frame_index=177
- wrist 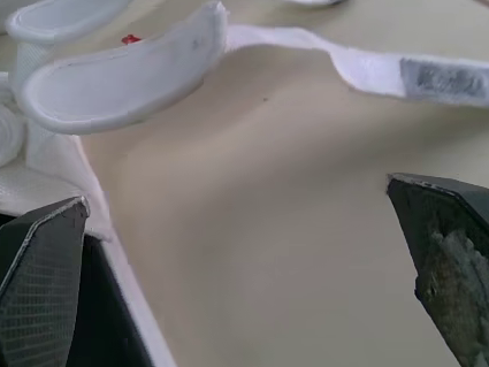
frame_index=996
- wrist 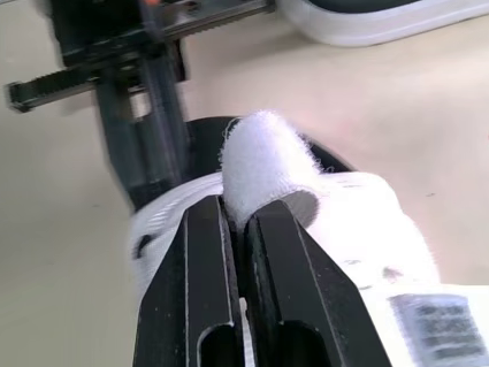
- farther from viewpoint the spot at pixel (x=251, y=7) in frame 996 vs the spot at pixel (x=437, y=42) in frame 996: spot at pixel (x=437, y=42) in frame 996
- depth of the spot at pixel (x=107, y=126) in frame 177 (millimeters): 131
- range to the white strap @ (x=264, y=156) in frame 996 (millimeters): 89
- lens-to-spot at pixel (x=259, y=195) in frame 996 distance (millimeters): 84
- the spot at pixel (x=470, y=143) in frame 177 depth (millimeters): 162
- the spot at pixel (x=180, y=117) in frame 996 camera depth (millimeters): 167
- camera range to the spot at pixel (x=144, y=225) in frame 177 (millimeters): 167
